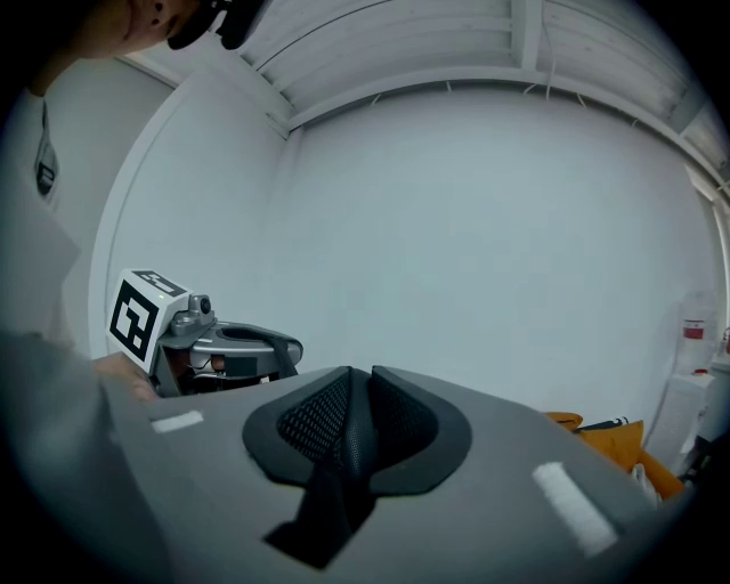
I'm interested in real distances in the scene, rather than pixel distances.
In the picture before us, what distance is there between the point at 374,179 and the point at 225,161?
104.1cm

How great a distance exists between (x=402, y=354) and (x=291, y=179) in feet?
4.910

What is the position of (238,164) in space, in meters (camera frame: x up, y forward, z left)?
(0.891, 0.908, 0.913)

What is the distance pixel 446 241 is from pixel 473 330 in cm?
41.3

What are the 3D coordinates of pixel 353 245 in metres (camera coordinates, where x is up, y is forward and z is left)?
(0.237, 0.927, 0.073)

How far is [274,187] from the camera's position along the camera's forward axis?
1.192 m

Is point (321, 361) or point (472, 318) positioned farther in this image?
point (321, 361)

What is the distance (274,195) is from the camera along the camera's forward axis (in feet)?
3.877

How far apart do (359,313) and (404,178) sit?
2.533 ft

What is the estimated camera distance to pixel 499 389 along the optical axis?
0.574 m

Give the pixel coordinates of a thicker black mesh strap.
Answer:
(343, 457)

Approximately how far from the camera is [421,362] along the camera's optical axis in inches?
28.79

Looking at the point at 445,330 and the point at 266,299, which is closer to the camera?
the point at 445,330

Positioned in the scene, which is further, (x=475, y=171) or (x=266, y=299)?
(x=266, y=299)

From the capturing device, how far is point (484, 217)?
2.192 feet

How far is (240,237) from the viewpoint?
39.70 inches

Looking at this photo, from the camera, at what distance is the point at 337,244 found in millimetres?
968

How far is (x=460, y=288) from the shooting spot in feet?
2.287
